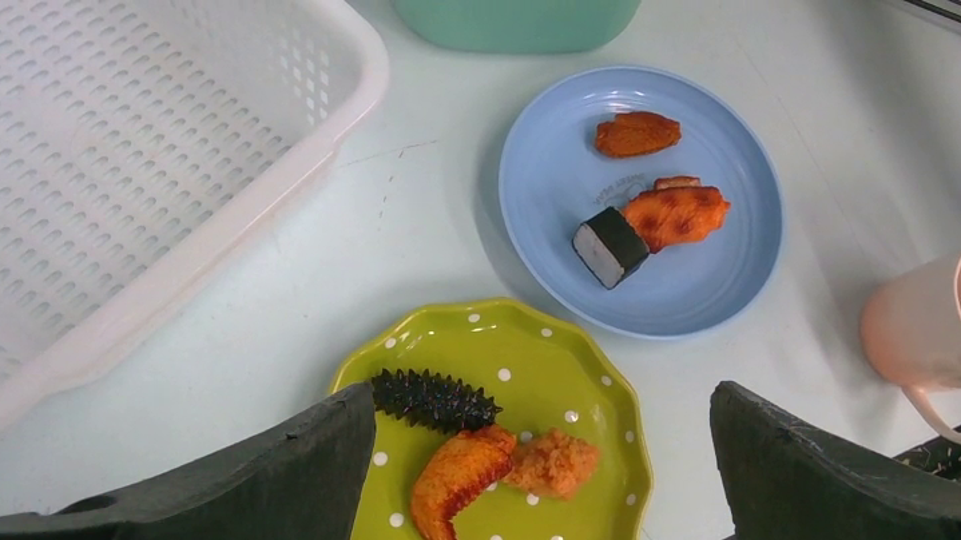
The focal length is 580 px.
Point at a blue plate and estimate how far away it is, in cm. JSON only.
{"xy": [695, 284], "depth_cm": 39.7}
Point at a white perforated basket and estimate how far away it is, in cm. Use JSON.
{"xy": [171, 107], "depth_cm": 35.5}
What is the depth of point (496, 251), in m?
0.377
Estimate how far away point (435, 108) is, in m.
0.395
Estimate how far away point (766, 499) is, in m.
0.111
